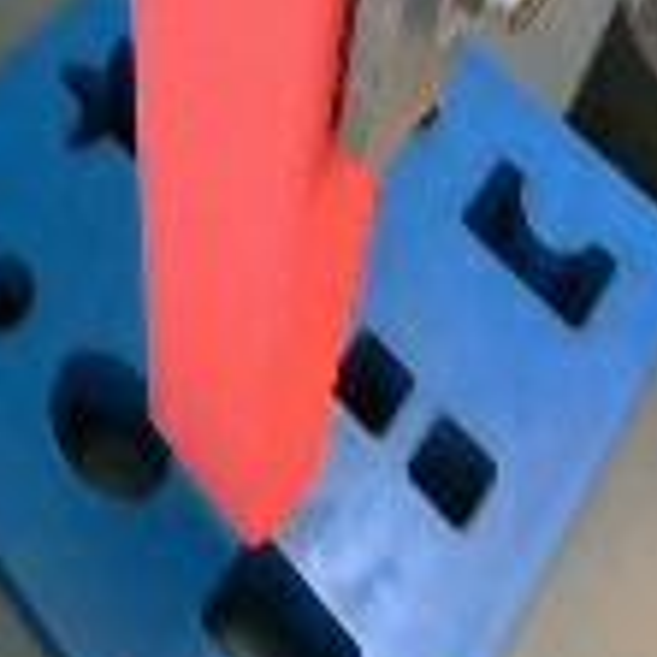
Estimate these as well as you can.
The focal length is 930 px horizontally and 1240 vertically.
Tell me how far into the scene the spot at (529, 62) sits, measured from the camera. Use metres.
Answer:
0.437 metres
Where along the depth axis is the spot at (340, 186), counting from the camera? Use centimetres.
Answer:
15.9 centimetres
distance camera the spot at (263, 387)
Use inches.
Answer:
7.6 inches
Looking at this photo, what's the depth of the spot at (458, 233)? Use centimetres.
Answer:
33.6 centimetres
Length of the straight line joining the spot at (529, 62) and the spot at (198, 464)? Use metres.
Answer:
0.259 metres
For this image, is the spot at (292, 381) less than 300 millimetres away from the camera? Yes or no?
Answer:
yes
